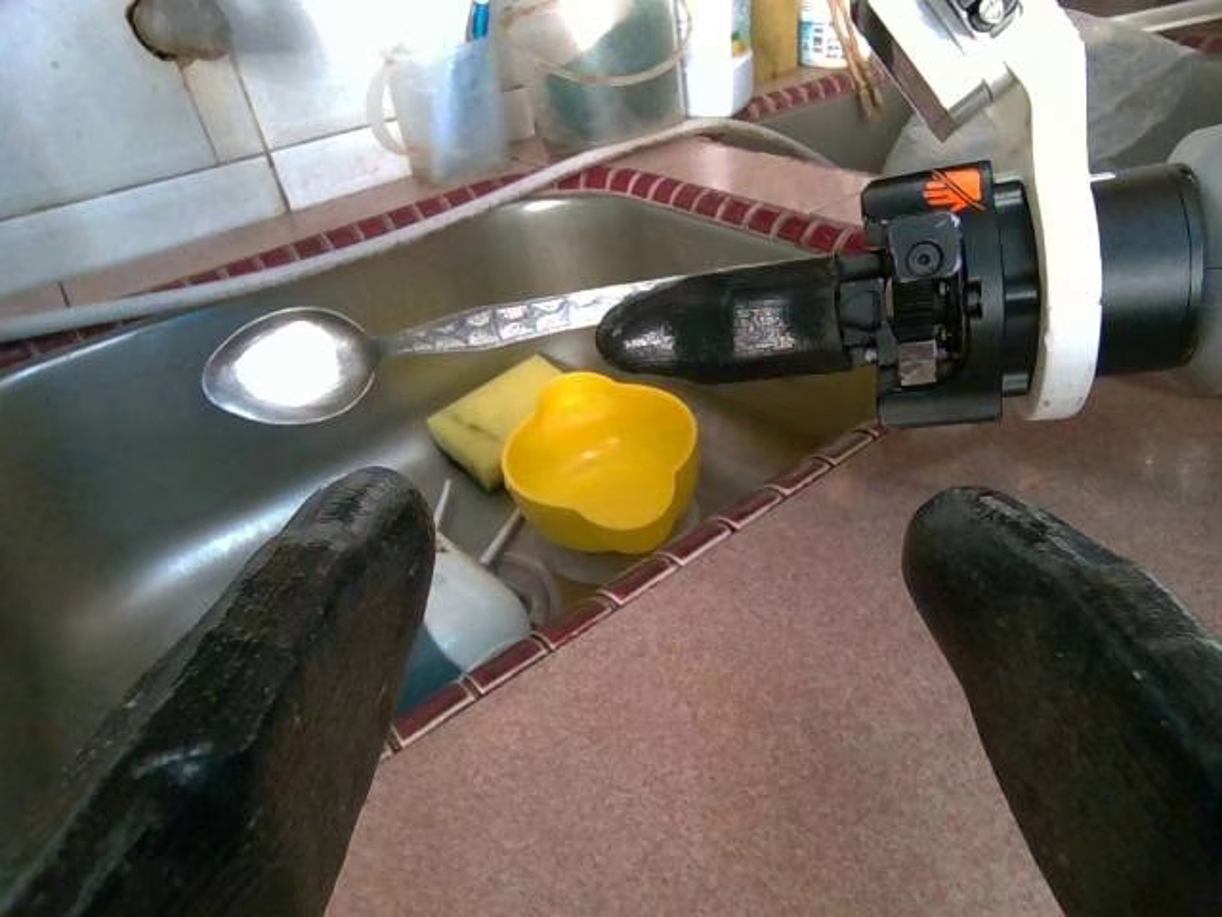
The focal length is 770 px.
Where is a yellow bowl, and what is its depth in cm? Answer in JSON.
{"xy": [598, 461], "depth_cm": 44.2}
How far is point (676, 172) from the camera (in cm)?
46.2
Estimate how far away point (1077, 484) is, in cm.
20.3
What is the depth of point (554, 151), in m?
0.50
